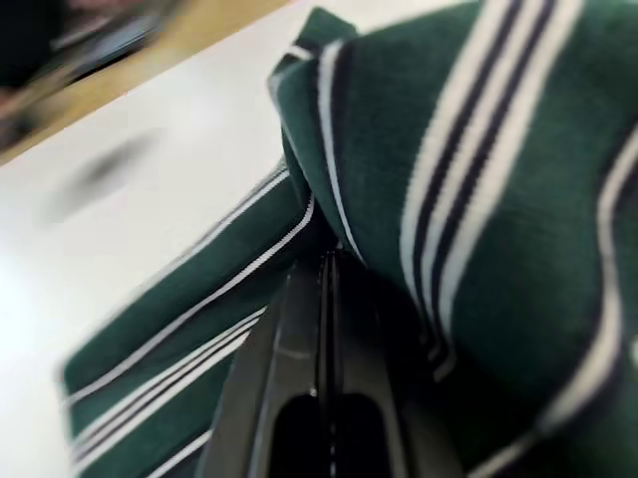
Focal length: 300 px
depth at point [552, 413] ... 2.4 in.
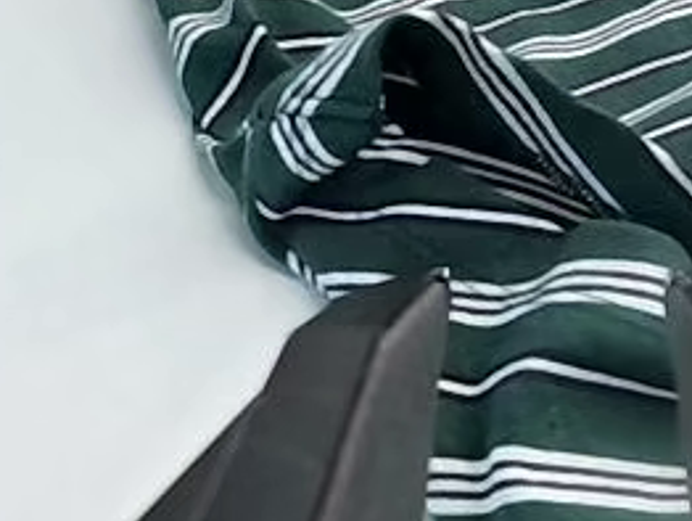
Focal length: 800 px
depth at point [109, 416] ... 6.3 in.
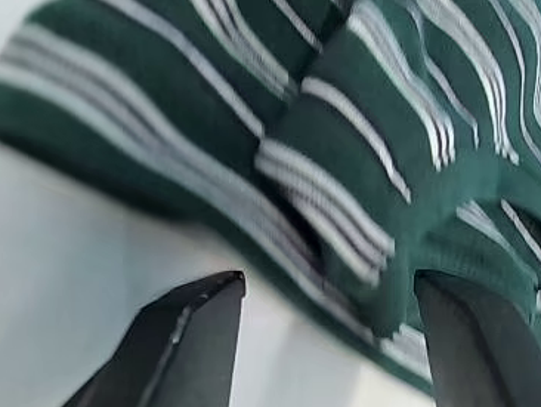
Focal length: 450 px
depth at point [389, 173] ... 3.9 in.
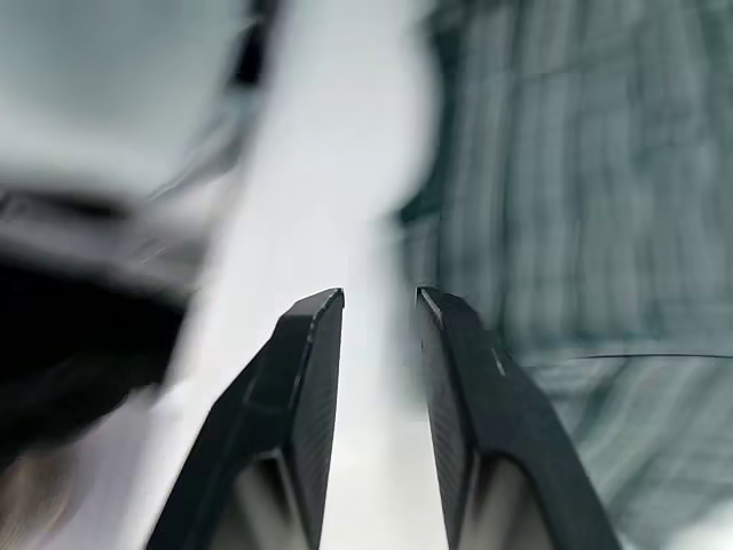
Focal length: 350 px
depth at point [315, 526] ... 2.6 in.
